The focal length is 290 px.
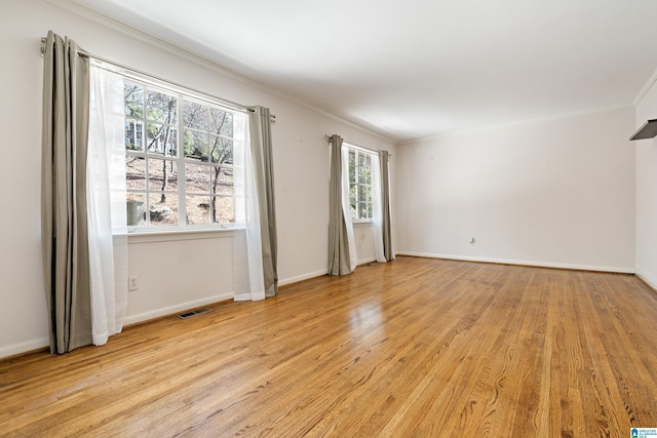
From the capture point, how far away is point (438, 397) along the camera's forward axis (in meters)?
1.54

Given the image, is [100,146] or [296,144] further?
[296,144]

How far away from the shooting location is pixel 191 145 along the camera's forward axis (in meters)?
3.05

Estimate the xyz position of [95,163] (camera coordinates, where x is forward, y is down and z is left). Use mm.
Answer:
(2289, -432, 1813)

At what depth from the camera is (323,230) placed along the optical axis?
4.62 metres

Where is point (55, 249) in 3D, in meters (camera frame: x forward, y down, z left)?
(2.07, 0.22, 1.92)

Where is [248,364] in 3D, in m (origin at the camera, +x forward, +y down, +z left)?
(1.91, 0.95, 0.52)

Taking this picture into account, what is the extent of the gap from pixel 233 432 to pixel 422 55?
343cm

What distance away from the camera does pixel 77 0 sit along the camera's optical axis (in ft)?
7.24

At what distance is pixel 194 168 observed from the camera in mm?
3076

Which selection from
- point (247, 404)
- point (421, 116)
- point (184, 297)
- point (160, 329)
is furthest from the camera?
point (421, 116)

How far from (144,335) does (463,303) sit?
10.0 feet

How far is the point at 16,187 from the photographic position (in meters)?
2.03

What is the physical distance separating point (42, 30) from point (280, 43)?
178 cm

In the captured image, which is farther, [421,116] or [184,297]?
[421,116]

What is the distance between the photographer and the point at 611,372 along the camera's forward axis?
1757 millimetres

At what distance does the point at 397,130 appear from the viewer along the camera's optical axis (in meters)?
5.87

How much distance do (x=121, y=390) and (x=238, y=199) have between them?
6.90ft

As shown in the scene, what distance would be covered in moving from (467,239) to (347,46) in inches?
178

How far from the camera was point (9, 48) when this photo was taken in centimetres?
199

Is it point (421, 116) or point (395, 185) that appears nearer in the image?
point (421, 116)

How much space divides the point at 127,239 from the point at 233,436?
1.96 meters

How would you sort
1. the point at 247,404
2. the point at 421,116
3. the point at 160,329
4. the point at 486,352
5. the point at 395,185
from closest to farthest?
the point at 247,404
the point at 486,352
the point at 160,329
the point at 421,116
the point at 395,185
